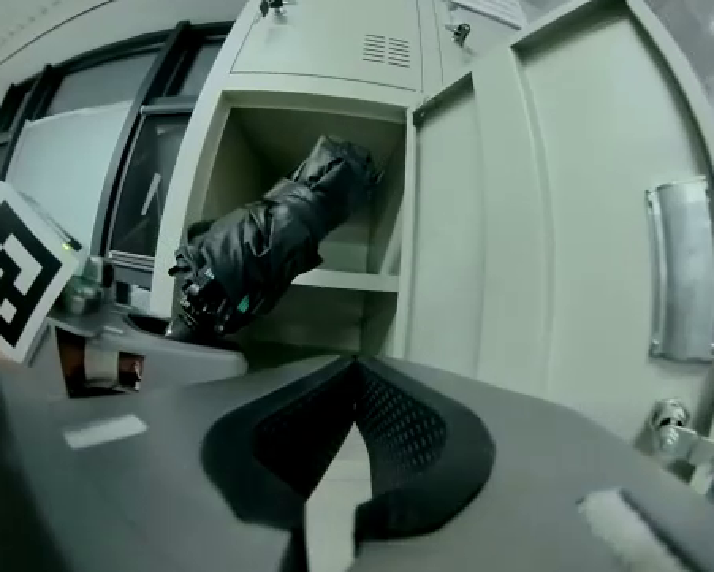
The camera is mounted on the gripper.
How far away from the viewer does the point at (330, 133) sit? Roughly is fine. The camera is 0.31 m from the point at (330, 133).
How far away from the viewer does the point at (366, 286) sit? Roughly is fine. The camera is 0.29 m from the point at (366, 286).
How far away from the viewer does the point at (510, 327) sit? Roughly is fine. The camera is 0.14 m from the point at (510, 327).
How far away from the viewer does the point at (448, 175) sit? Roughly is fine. The camera is 0.21 m from the point at (448, 175).
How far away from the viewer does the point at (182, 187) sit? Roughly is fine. The camera is 0.22 m from the point at (182, 187).
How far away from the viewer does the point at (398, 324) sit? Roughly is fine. The camera is 0.25 m from the point at (398, 324).
